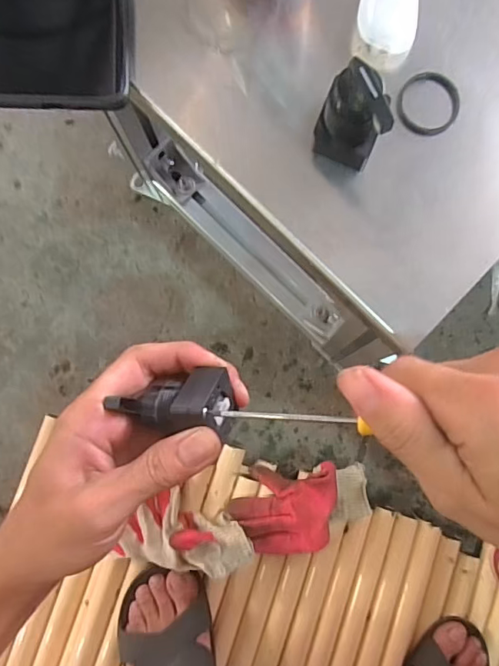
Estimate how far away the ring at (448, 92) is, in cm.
27.3
